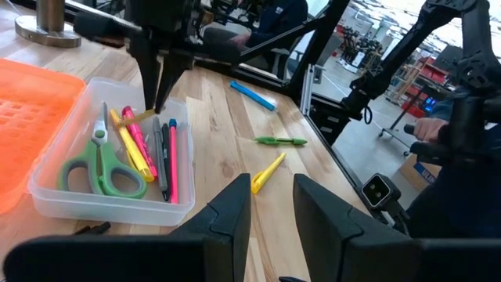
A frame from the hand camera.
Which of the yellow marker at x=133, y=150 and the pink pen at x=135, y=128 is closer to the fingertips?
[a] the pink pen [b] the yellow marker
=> [b] the yellow marker
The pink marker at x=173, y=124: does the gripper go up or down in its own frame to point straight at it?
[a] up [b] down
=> [b] down
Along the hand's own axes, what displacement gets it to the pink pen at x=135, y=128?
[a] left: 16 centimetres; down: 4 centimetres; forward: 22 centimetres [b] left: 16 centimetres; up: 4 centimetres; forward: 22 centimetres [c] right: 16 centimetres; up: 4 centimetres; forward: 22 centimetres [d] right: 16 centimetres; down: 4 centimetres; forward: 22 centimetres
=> [a] left: 16 centimetres; down: 4 centimetres; forward: 22 centimetres
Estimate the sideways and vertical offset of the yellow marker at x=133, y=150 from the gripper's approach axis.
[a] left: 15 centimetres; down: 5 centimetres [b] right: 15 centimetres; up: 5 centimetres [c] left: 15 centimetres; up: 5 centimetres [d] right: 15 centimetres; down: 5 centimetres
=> [a] left: 15 centimetres; down: 5 centimetres
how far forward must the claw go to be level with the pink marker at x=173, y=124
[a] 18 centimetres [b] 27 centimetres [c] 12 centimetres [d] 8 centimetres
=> [b] 27 centimetres
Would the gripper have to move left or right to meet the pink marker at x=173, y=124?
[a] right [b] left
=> [b] left
